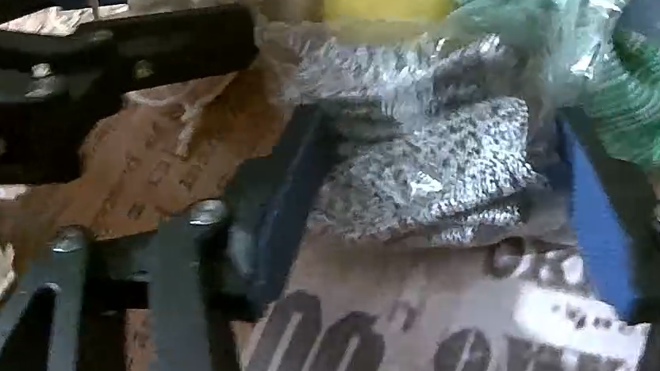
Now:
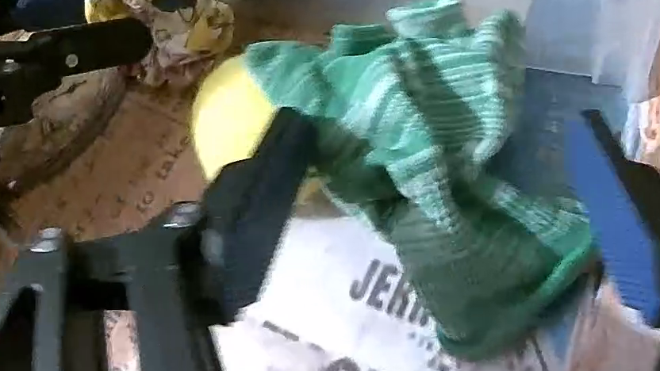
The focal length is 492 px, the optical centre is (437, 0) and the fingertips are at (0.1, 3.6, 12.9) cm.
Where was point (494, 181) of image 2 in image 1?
[627, 30]
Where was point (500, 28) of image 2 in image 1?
out of view
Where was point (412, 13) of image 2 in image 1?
out of view
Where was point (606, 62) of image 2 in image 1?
out of view
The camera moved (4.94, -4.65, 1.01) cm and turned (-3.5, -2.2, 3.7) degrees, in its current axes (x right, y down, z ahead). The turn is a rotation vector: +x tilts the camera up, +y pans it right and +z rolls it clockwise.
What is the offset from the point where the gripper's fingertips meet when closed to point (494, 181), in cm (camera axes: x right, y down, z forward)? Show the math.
Match in image 1: (627, 30)
Lens distortion: small
Corrected for the turn = (627, 30) rotated by (3.5, 2.2, -3.7) degrees = (649, -13)
Shift in y = -13 - 181 = -194 px
Pixels from centre = -13 - 0 = -13 px
Depth = (focal length * move down - pixels from centre * move ahead) / shift = (492 * (-4.65) - (-13) * 1.01) / (-194) = (-2287.8 - (-13.13)) / (-194) = -2274.67 / (-194) = 11.7 cm
Right of the camera: about 1.4 cm
Down from the camera: about 4.6 cm
From the fingertips = (right, down, depth) - fingertips = (1.4, 4.6, 11.7) - (0.1, 3.6, 12.9) = (1.3, 1.0, -1.2) cm
Would the fingertips close on that exact spot? yes
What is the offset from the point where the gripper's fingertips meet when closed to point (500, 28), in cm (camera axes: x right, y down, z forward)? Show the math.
Match in image 1: out of view, so can't triangulate
Depth: about 13.4 cm
Right of the camera = (x - centre x) * depth / focal length = (500 - 437) * 13.4 / 492 = 1.7 cm
Down from the camera = (y - centre y) * depth / focal length = (28 - 0) * 13.4 / 492 = 0.8 cm
From the fingertips = (right, down, depth) - fingertips = (1.7, 0.8, 13.4) - (0.1, 3.6, 12.9) = (1.6, -2.8, 0.5) cm
Would the fingertips close on that exact spot? no
